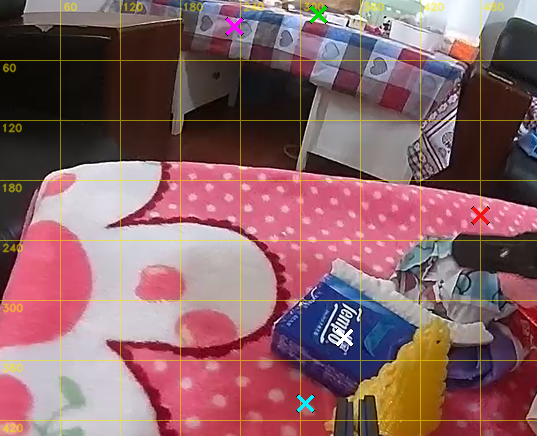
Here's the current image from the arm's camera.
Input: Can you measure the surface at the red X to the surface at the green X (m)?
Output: 1.163 m
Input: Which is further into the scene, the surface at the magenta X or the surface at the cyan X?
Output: the surface at the magenta X
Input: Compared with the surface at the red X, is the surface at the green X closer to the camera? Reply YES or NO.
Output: NO
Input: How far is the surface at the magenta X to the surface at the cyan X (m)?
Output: 1.297 m
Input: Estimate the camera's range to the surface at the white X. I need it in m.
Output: 0.192 m
